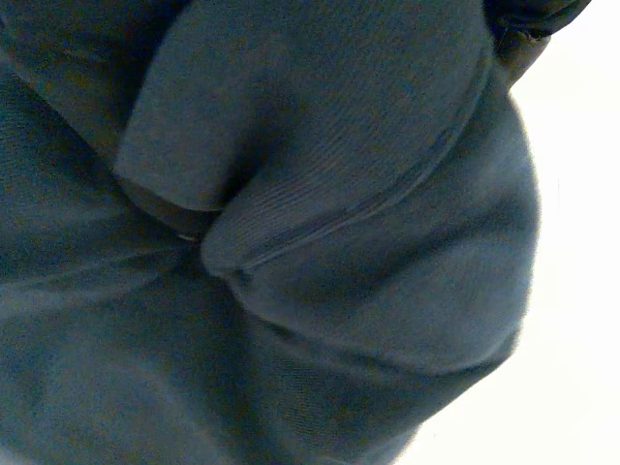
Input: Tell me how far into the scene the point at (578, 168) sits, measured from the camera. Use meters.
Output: Approximately 0.455 meters
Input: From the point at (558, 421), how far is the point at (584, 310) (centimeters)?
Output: Approximately 12.4 centimeters
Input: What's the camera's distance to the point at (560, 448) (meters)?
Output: Approximately 0.403 meters
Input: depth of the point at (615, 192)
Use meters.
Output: Approximately 0.440 meters
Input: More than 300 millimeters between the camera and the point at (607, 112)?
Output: Yes
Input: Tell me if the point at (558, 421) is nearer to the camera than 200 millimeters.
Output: No
